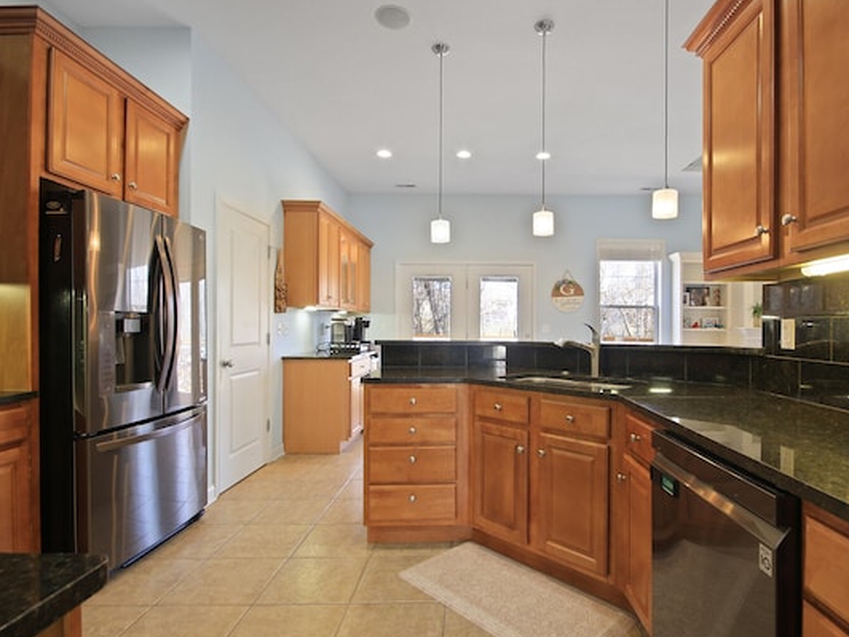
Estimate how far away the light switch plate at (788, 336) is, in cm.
179.8
